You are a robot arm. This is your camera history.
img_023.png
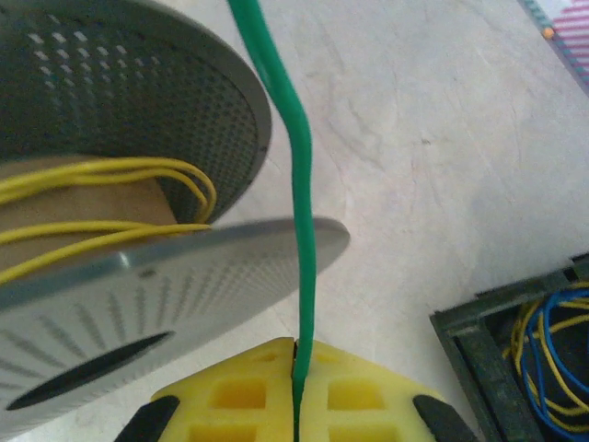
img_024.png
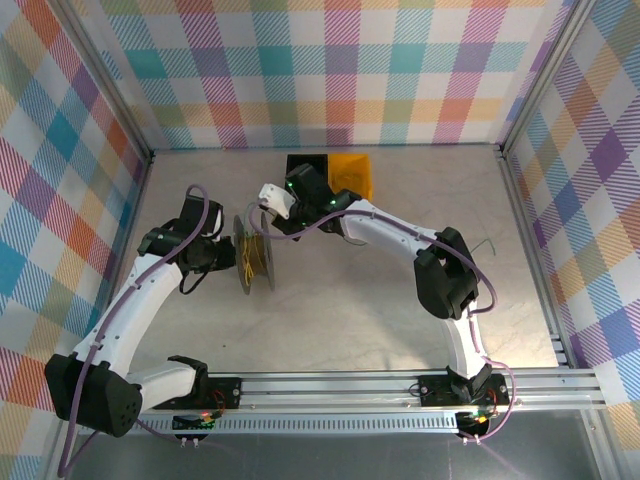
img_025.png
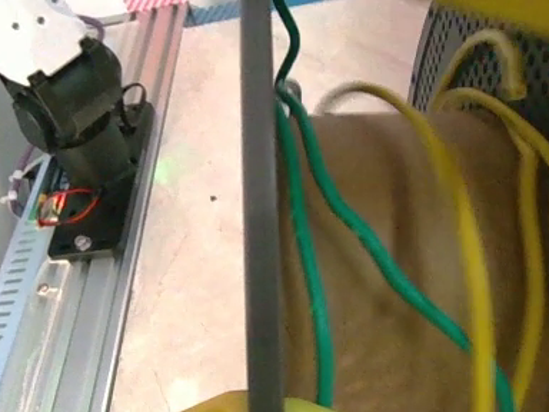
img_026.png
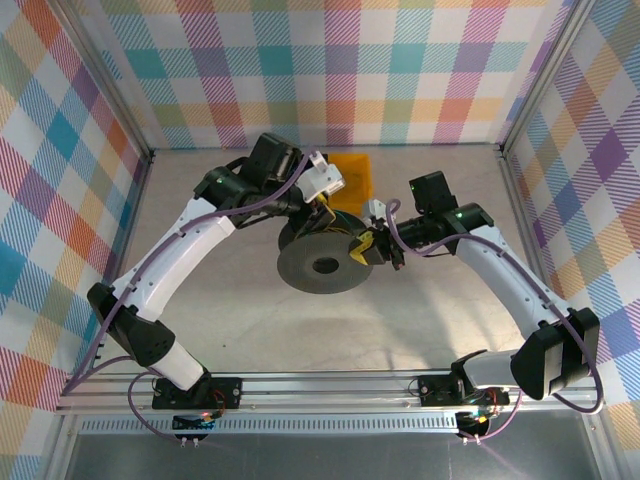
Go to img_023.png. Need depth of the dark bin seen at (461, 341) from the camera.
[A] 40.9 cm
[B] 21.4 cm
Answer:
B
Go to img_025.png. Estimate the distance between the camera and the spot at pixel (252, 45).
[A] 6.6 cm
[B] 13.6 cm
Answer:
A
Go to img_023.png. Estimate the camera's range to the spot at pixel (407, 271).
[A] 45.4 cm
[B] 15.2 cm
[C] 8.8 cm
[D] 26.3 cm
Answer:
D
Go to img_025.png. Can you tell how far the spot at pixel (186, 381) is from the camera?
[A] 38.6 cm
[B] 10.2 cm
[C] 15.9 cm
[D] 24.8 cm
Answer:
A
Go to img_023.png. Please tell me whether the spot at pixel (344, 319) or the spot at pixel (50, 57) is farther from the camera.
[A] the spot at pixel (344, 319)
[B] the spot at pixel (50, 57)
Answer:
A
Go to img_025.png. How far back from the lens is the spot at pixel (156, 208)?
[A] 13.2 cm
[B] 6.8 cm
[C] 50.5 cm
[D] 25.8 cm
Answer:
C
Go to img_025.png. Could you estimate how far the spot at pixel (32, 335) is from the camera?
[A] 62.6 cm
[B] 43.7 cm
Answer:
B
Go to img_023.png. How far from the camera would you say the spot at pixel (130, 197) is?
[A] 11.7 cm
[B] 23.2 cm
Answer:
A
